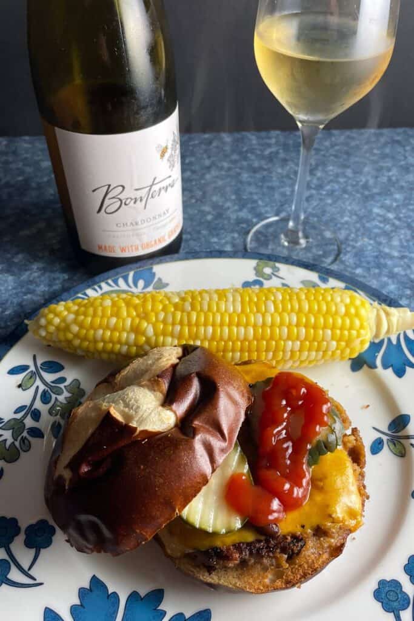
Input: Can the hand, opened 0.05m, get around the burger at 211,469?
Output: No.
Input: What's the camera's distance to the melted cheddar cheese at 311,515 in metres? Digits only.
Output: 0.385
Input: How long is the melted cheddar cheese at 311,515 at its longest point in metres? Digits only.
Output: 0.093
